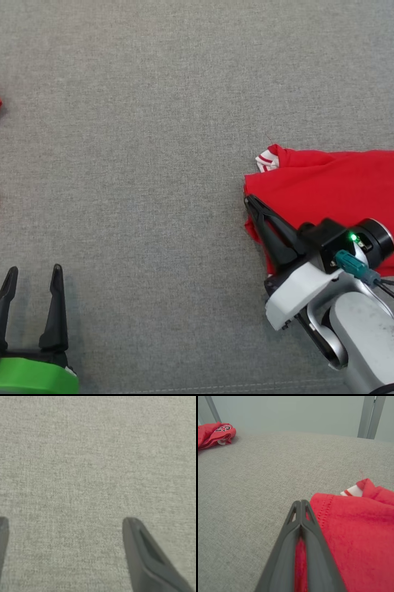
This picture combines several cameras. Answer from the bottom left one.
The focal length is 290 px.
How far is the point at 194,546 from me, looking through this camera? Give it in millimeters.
About 162 mm
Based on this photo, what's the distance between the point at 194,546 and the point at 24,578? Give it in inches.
About 3.7 in
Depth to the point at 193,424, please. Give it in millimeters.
About 254 mm
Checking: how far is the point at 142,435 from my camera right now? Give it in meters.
About 0.224 m
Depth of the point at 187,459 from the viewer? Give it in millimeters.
About 215 mm
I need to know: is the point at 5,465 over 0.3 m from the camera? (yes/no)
No
